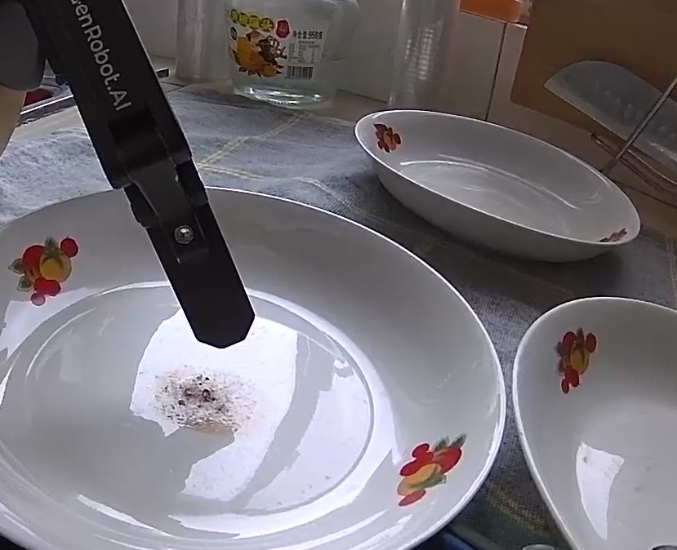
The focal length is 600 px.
Relative to the camera, pixel (131, 422) sits at a depth of 156 mm.
Relative to the camera, pixel (295, 130) sits at a depth of 444 mm.
Relative to the camera, pixel (464, 47) sits at a depth of 534 mm.
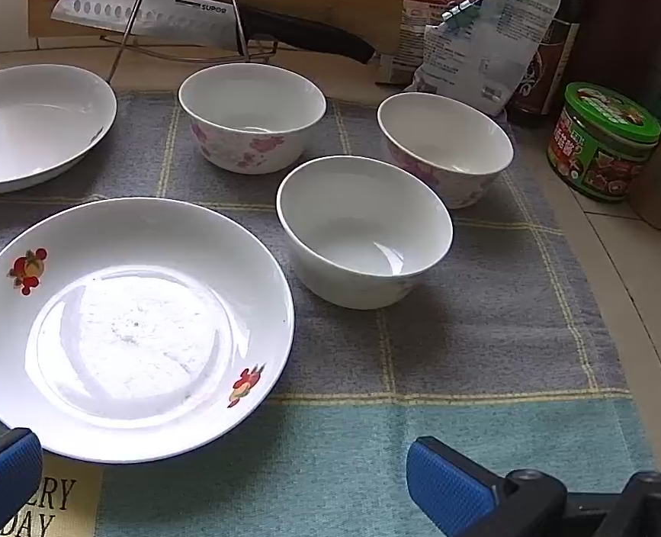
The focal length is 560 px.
Relative to the camera, pixel (278, 349) sits at a depth of 294 mm.
Relative to the camera, pixel (533, 294) sits at a depth of 401 mm.
Relative to the camera, pixel (375, 387) sits at a depth of 322 mm.
